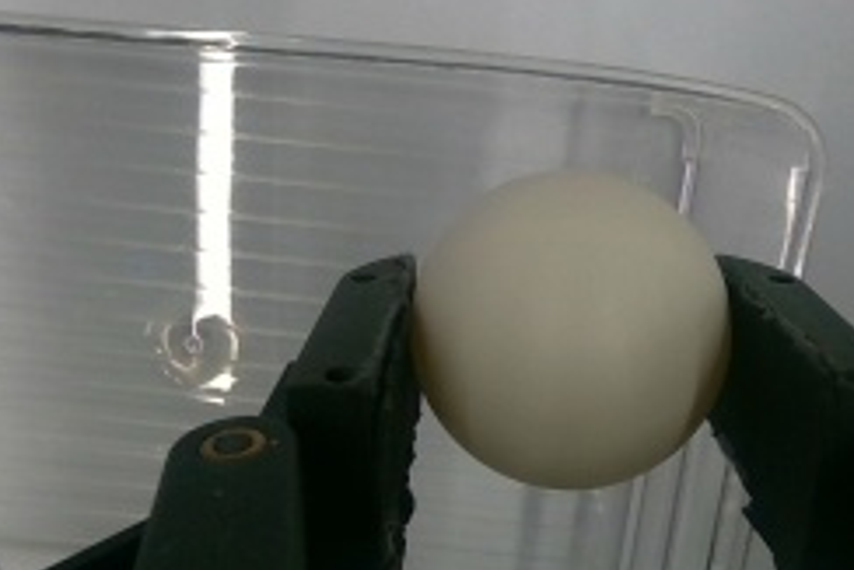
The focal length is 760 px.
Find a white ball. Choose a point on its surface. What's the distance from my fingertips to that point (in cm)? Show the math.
Where the fingertips would meet: pixel (561, 320), depth ≈ 11.4 cm
White ball: pixel (572, 298), depth ≈ 7.5 cm
Forward = object depth − fingertip depth = 7.5 − 11.4 = -3.9 cm
Right of the fingertips ≈ -0.2 cm
Down from the fingertips ≈ -0.5 cm
Total distance = √(forward² + right² + down²) = √((-3.9)² + (-0.2)² + (-0.5)²) = 3.9 cm
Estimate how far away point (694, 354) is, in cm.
7.9
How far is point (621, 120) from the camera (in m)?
0.195
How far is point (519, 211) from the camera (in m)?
0.082
